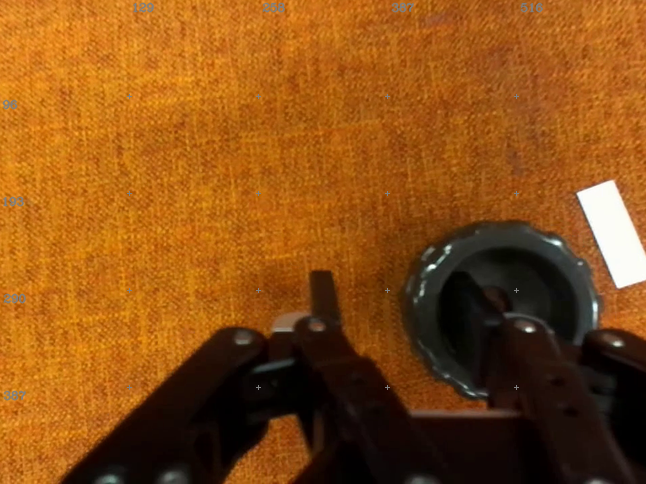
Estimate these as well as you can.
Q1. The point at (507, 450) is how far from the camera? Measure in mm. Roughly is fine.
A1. 89

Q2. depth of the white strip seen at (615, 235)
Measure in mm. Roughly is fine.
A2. 176

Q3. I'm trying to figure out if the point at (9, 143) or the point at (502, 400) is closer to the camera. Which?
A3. point at (502, 400)

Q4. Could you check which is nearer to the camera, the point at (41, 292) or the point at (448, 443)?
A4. point at (448, 443)

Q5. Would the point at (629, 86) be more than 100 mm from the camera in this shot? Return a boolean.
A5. True

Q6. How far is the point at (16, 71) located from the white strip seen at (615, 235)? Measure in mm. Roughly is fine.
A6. 230

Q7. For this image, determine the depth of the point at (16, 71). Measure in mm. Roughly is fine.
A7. 187

